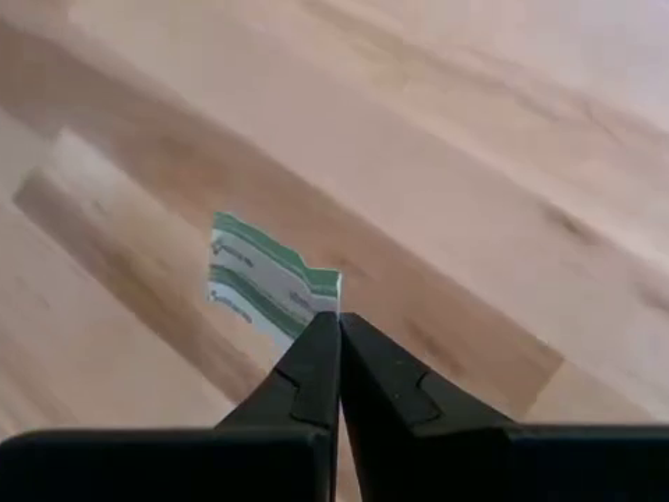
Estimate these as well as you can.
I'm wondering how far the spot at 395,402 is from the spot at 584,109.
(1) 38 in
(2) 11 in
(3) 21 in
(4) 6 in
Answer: 4
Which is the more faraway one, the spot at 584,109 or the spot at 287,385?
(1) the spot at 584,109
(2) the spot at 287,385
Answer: 1
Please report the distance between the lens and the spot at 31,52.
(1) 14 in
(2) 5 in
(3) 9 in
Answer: 3
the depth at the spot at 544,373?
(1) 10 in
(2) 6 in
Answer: 2
